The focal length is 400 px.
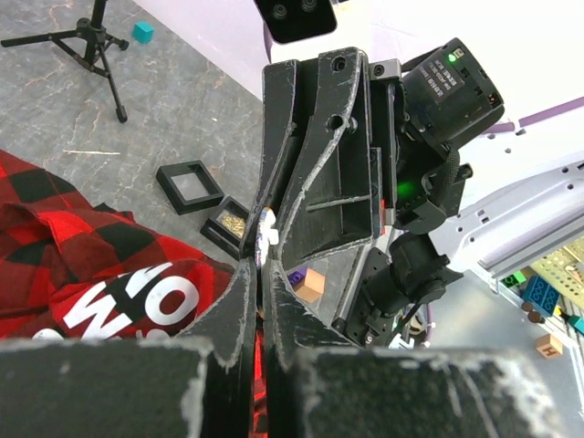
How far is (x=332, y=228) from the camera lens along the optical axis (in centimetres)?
20.4

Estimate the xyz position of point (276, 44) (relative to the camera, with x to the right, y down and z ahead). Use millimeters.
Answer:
(-10, -107, 241)

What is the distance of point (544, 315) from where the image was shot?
2.778 ft

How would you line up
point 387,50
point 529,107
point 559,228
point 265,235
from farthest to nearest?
1. point 559,228
2. point 387,50
3. point 529,107
4. point 265,235

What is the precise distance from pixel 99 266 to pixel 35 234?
85 millimetres

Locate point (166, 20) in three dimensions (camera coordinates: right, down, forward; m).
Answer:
(-0.257, -0.406, 0.788)

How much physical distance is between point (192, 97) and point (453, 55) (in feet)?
1.676

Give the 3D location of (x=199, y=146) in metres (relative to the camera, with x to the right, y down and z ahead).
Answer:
(-0.145, -0.113, 0.608)

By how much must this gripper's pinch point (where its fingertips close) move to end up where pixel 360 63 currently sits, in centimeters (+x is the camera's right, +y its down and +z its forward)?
(4.6, -9.7, 5.2)

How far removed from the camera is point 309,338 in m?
0.078

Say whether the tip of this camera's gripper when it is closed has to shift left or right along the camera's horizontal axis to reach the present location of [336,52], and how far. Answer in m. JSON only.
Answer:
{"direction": "right", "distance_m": 0.034}

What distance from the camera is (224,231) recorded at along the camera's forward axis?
50.7 centimetres

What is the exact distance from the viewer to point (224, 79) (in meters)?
0.759

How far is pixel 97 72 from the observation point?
21.31 inches

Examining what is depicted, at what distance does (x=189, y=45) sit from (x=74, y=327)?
0.658m

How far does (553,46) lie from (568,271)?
50.6cm

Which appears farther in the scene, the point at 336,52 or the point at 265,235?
the point at 336,52

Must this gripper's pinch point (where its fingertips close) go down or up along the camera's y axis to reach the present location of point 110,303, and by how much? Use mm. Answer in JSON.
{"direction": "down", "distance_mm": 39}

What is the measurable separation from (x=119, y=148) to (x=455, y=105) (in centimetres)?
42.7

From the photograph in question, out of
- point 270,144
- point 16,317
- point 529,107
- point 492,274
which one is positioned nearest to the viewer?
point 270,144

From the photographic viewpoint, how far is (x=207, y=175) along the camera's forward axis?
556 mm

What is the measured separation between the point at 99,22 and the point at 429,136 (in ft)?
1.560

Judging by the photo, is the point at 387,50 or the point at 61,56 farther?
the point at 387,50

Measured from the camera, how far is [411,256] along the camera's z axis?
517 millimetres

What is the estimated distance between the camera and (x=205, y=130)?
640mm

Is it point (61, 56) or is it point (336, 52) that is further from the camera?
point (61, 56)

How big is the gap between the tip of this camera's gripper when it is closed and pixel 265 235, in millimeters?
14
